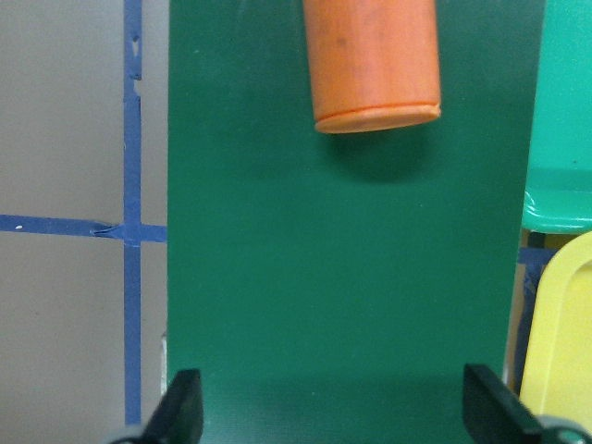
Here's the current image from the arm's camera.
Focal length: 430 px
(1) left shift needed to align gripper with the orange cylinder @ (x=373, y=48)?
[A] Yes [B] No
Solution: [B]
